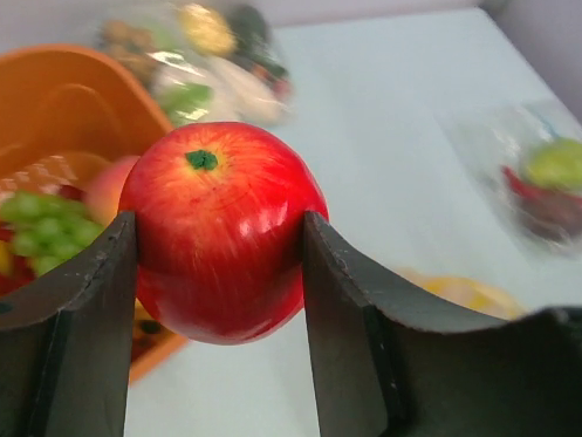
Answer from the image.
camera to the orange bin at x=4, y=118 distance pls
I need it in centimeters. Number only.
41.8
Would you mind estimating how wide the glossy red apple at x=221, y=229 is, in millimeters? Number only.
60
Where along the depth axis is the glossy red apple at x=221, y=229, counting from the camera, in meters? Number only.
0.133
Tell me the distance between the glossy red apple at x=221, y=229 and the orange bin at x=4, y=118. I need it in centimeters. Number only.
35.5
